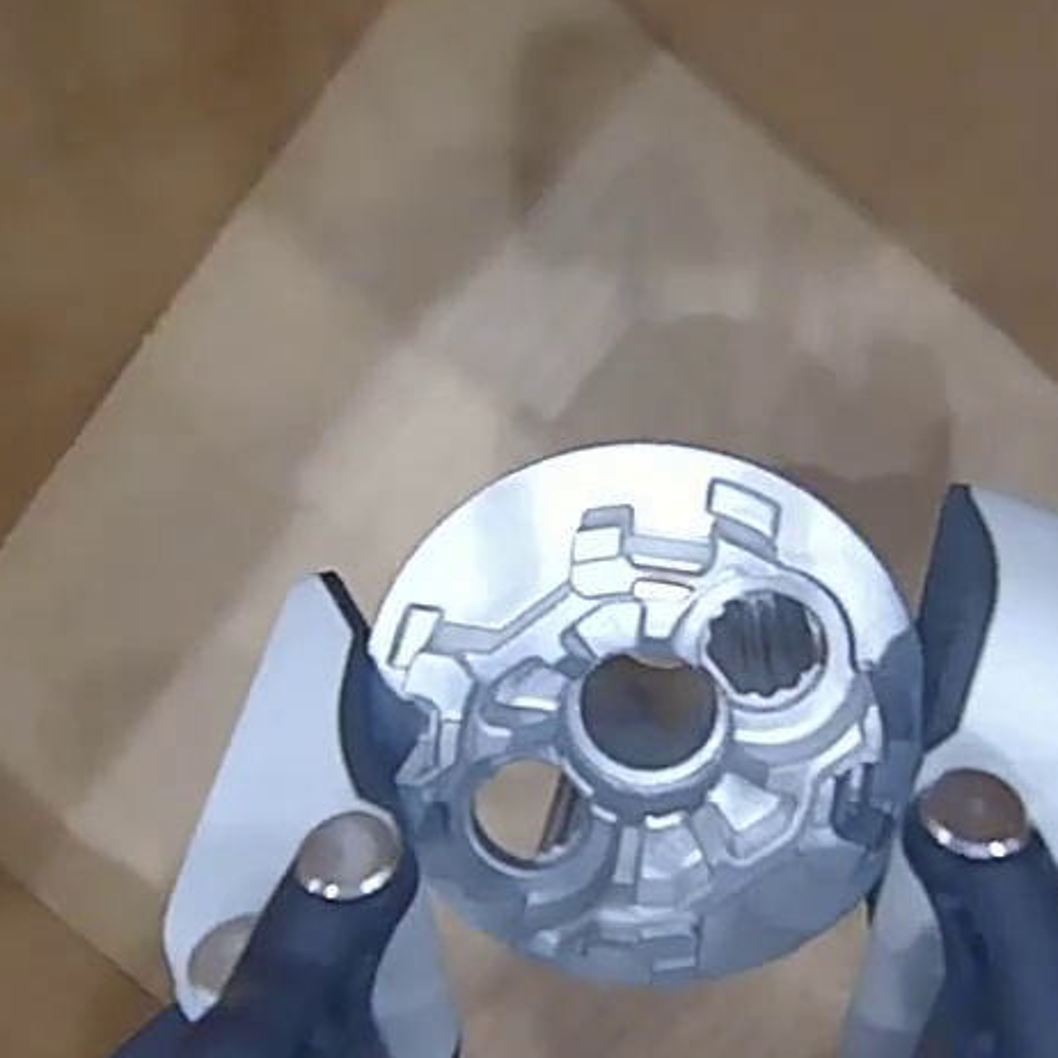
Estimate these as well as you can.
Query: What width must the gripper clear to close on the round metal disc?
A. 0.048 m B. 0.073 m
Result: A
